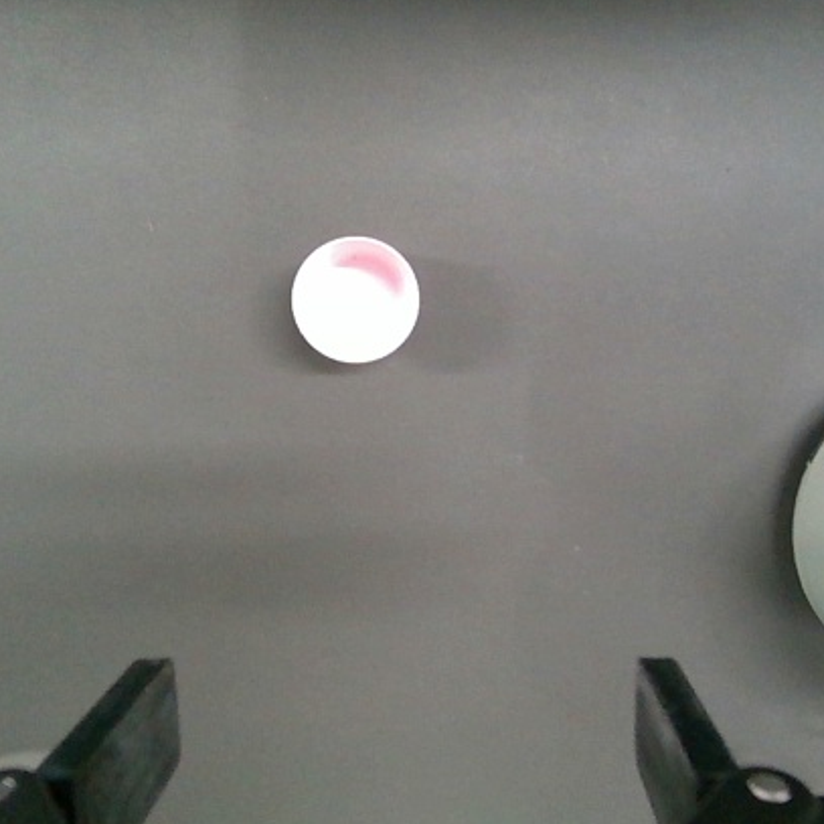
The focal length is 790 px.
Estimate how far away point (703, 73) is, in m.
0.537
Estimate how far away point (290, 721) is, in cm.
62.0
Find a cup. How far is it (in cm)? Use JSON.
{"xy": [355, 302], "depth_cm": 54.6}
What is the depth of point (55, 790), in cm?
11.5
